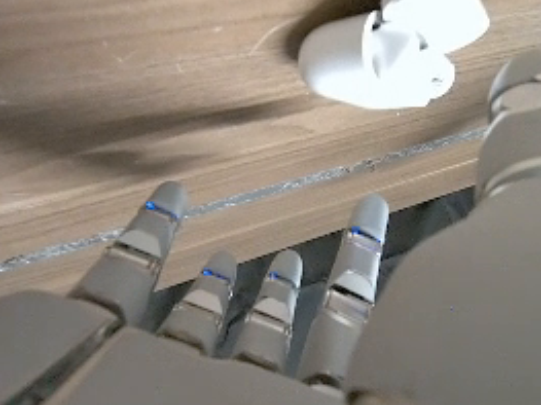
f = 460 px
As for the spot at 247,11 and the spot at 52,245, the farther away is the spot at 52,245.
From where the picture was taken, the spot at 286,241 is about 53.8 cm away.
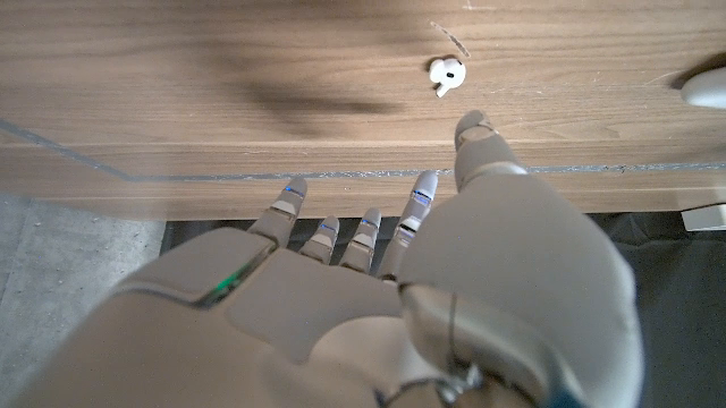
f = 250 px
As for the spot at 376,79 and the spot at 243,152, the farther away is the spot at 243,152.
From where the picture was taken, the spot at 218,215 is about 52.9 cm away.
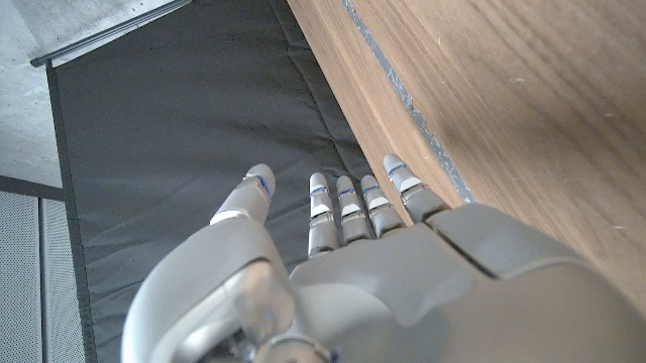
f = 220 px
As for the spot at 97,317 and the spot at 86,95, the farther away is the spot at 86,95.
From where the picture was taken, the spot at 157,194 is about 60.6 cm away.
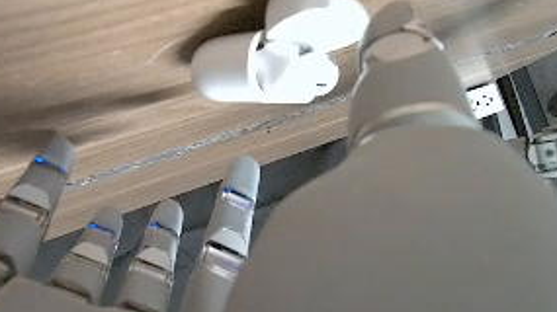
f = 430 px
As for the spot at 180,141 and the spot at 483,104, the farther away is the spot at 483,104.
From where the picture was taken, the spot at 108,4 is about 11.2 cm away.
